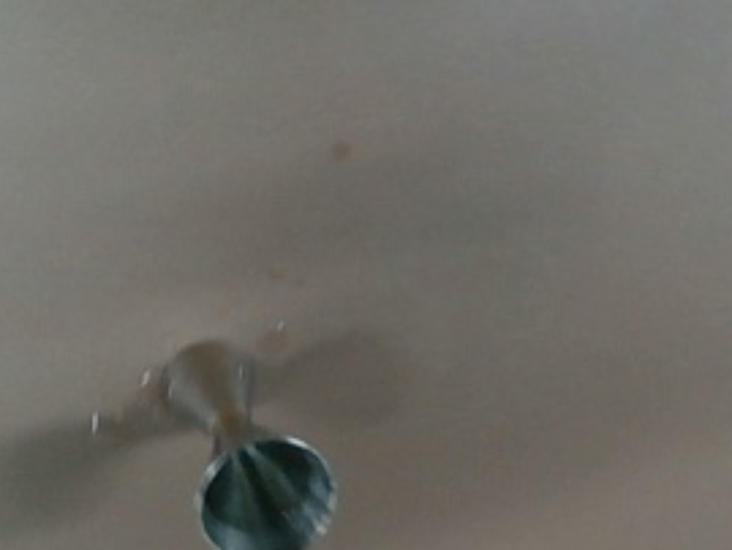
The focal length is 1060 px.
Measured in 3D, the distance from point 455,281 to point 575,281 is 6.5cm.
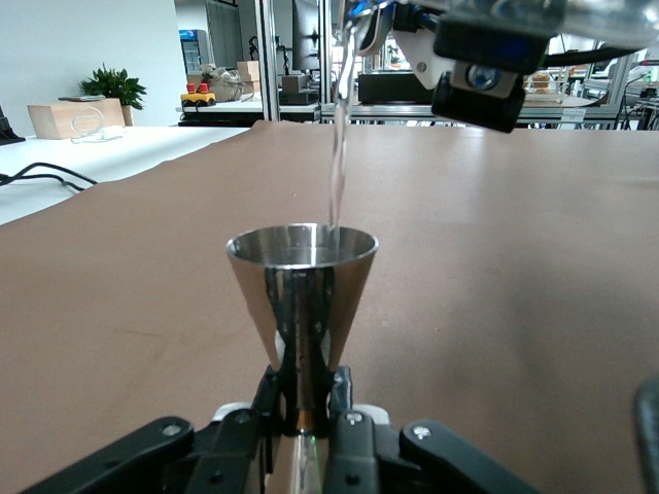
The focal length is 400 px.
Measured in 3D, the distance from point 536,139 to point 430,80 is 81.5cm.
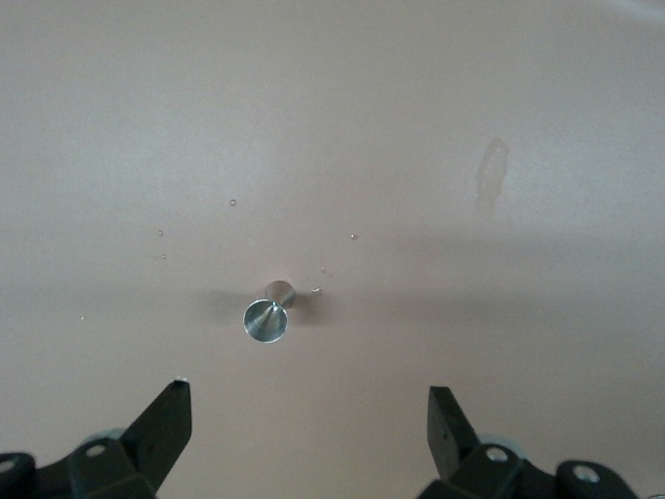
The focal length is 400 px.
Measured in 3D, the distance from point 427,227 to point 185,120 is 34.5cm.
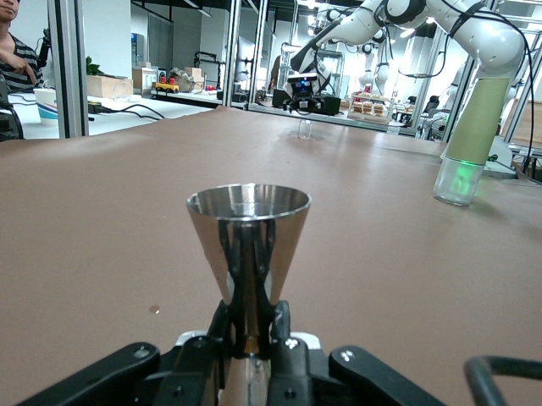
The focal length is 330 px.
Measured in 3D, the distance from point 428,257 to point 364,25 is 102.5cm.
